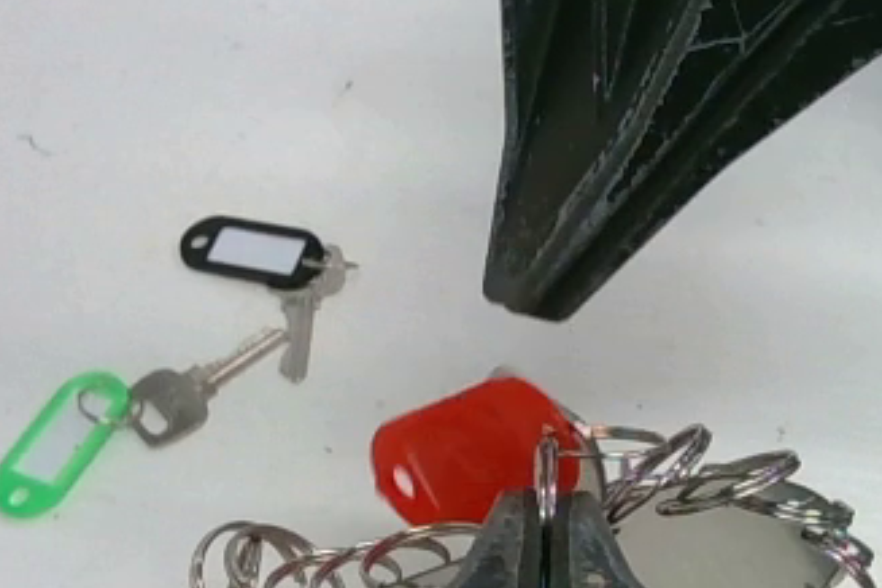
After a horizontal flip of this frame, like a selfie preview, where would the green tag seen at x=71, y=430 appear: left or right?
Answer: Right.
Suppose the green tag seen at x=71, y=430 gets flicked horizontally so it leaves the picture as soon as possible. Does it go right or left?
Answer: Left.
